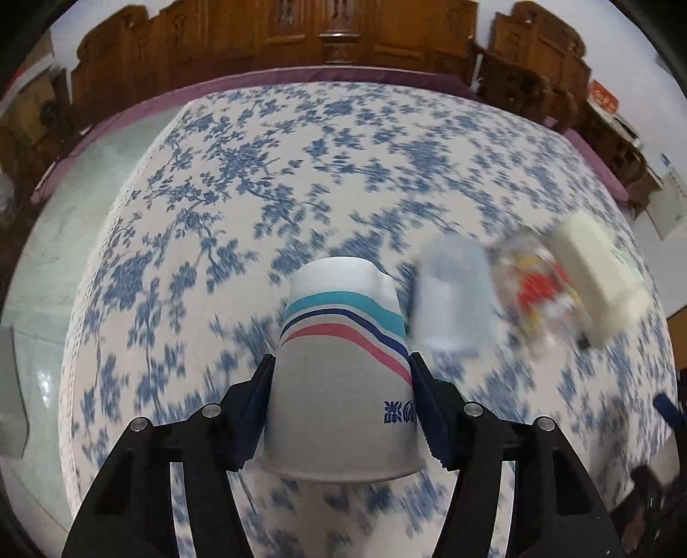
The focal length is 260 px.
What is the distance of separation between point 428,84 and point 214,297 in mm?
1034

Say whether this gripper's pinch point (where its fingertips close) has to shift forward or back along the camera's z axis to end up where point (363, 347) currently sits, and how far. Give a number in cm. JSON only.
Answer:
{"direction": "back", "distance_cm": 3.9}

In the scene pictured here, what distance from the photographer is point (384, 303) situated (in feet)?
0.352

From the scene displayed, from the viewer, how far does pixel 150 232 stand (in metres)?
0.230

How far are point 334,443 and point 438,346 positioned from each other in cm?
13.3

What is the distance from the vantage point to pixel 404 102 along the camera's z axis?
1.264 feet

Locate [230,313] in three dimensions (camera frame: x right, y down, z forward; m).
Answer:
(-0.090, 0.017, 0.196)

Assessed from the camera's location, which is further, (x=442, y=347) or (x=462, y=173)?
(x=462, y=173)

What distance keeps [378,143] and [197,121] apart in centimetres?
32.2

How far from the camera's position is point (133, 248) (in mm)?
220

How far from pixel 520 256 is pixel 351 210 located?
0.161 meters

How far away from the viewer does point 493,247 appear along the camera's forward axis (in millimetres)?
240

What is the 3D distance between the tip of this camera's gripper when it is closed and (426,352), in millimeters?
87

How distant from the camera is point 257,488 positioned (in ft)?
0.455

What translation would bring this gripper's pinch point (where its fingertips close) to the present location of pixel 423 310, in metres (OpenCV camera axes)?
(0.061, -0.021, 0.063)

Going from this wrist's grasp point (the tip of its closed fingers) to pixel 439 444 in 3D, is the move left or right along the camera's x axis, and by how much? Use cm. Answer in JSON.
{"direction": "right", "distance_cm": 3.1}

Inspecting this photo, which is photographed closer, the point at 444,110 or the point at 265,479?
the point at 265,479

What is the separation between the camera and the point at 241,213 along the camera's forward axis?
24.2 cm

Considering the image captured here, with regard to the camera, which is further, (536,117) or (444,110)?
(536,117)

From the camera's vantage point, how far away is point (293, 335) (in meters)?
0.099

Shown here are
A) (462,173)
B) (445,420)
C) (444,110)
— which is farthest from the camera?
(444,110)

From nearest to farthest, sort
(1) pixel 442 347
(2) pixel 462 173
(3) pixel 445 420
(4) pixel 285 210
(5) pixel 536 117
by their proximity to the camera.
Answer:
(3) pixel 445 420, (1) pixel 442 347, (4) pixel 285 210, (2) pixel 462 173, (5) pixel 536 117

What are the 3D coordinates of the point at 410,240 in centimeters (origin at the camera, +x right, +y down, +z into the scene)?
(6.2, -4.7, 23.6)

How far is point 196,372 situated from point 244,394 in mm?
120

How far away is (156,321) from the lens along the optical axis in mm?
188

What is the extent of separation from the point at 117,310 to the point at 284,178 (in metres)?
0.227

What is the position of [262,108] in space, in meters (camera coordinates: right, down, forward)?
(-0.137, -0.311, 0.354)
